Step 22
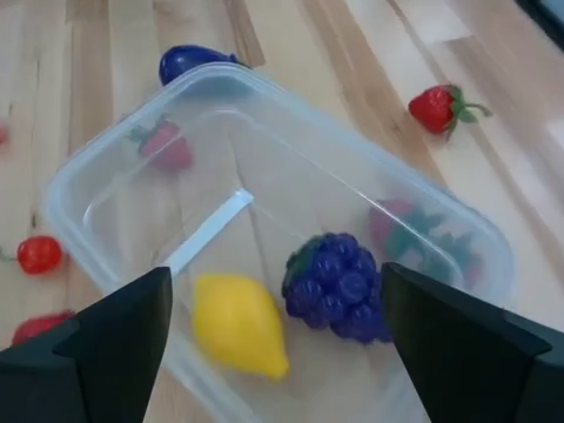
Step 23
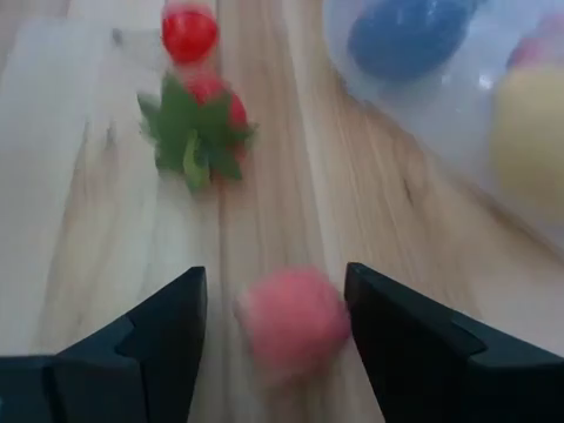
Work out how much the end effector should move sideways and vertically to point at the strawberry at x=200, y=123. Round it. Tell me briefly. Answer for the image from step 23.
About 2 cm left and 4 cm up.
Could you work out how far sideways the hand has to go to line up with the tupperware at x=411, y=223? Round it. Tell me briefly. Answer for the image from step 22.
Estimate: 7 cm right.
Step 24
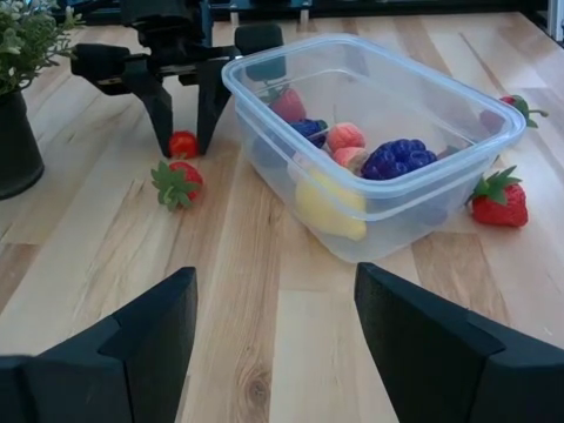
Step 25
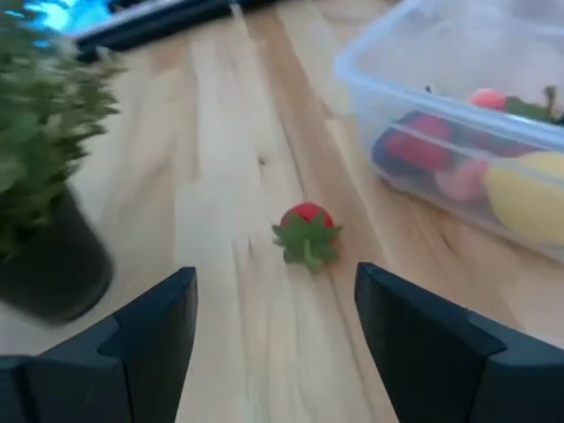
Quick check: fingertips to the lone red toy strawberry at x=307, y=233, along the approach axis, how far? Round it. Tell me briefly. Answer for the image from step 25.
Estimated 10 cm.
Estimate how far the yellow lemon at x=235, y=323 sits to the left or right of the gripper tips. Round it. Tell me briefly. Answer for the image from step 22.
Approximately 1 cm left.
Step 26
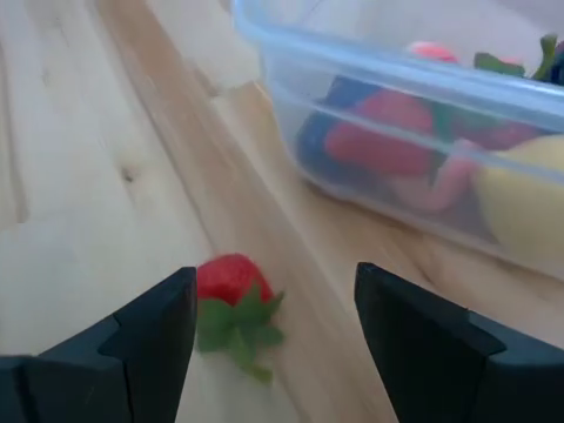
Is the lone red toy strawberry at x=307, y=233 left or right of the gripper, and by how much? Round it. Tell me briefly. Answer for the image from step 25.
About 3 cm right, I think.
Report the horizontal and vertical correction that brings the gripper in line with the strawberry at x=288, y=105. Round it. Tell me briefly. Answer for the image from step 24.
The offset is 3 cm right and 3 cm up.
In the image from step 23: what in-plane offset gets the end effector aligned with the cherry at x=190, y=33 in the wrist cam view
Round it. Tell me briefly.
Go 3 cm left and 7 cm up.
